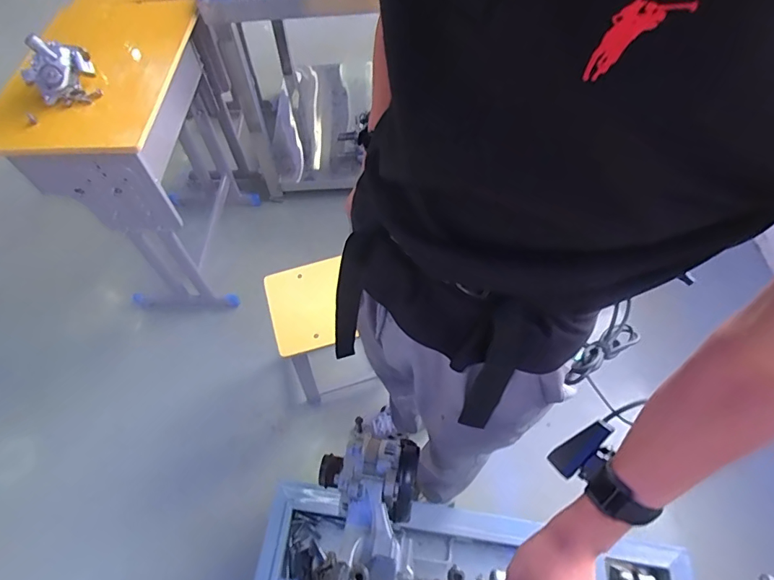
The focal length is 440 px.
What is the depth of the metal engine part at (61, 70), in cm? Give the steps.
Edge pixels: (20, 73), (96, 73)
Actual span ≈ 17.3 cm
Apparent span = 96 - 20 = 76 px
Distance from the camera = focal length · actual span / apparent span = 440 · 17.3 / 76 = 100.2 cm
